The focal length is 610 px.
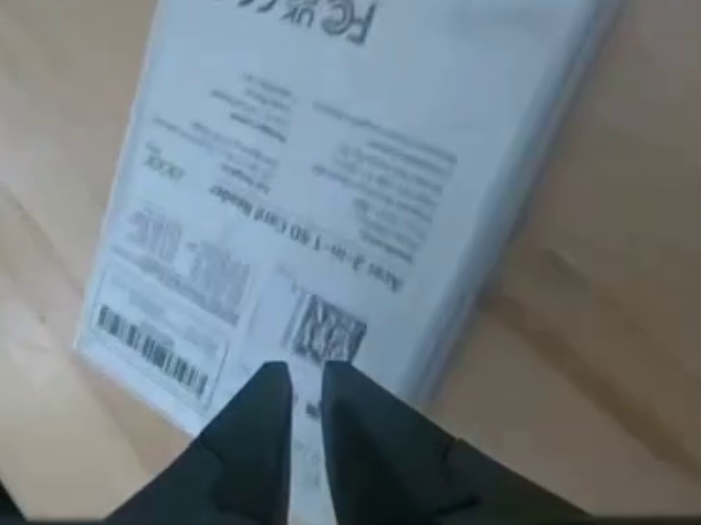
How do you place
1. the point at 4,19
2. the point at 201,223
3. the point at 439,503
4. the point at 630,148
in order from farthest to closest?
the point at 4,19 > the point at 201,223 > the point at 630,148 > the point at 439,503

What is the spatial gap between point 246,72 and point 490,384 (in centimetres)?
8.4

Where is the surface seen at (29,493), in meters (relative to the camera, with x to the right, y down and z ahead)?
(-0.114, 0.082, 0.201)

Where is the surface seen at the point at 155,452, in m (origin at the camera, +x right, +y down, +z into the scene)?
(-0.057, 0.056, 0.171)

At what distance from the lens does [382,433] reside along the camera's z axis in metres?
0.076

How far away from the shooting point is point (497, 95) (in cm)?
11.5

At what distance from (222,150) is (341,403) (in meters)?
0.075

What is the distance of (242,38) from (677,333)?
0.338 ft

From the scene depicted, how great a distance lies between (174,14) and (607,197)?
0.102m

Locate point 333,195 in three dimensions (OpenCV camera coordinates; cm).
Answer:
(-0.4, -1.4, 13.0)

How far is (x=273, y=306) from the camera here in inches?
5.43

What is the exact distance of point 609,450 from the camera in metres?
0.120

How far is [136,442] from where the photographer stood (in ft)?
0.570

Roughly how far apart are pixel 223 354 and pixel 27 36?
0.108 meters

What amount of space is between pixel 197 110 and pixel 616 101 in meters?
0.086

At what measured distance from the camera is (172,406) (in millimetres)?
153

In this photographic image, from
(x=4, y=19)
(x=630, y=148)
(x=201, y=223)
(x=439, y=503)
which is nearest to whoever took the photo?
(x=439, y=503)

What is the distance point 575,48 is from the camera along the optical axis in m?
0.110

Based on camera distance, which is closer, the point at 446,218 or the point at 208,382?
the point at 446,218

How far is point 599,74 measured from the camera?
11.2 cm

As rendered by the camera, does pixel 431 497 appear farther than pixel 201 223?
No

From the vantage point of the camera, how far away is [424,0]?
119 millimetres
